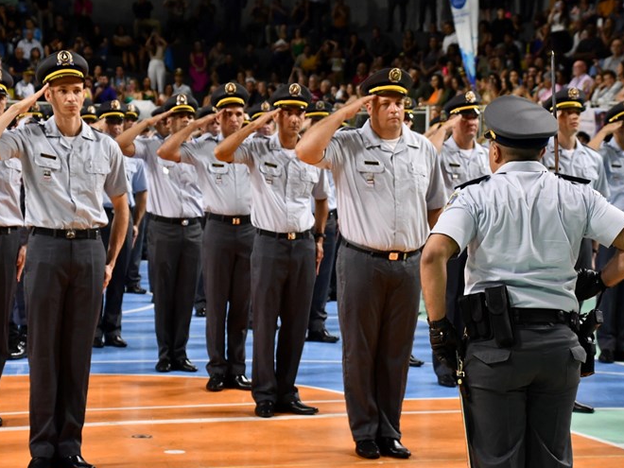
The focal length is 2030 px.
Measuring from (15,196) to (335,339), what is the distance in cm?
768

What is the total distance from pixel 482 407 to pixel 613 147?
11.8m

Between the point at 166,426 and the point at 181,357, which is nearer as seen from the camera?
the point at 166,426

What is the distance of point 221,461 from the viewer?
464 inches

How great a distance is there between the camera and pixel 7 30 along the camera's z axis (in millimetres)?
43817

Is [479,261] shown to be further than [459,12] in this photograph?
No

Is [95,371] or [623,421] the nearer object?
[623,421]

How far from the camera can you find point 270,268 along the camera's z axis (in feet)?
47.6

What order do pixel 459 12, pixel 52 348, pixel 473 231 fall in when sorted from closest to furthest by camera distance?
pixel 473 231 → pixel 52 348 → pixel 459 12

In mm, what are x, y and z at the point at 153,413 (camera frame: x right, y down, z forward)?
(-1110, 1260, 14218)

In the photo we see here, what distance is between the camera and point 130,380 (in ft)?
54.3

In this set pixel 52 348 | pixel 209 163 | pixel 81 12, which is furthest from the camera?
pixel 81 12

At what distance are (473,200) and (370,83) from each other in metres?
4.54

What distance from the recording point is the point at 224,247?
16.2m

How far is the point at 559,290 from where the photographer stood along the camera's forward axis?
7774 mm

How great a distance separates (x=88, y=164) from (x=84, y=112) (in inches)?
318

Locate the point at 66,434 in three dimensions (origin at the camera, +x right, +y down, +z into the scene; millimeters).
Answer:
(-1354, 1106, 11193)

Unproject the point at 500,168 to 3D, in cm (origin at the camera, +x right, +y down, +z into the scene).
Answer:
(75, -26, 802)

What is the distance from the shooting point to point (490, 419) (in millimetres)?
7684

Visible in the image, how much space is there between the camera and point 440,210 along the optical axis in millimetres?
12963

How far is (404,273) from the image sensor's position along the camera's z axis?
12194mm

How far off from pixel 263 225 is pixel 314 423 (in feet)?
5.59

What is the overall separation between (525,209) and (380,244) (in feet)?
14.5
